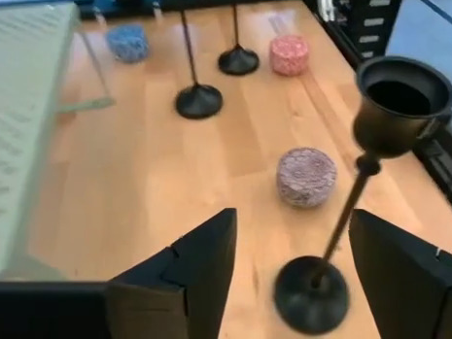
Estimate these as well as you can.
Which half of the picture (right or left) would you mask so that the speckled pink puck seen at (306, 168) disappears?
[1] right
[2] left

[1] right

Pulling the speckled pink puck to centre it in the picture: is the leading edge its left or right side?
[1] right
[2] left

[2] left

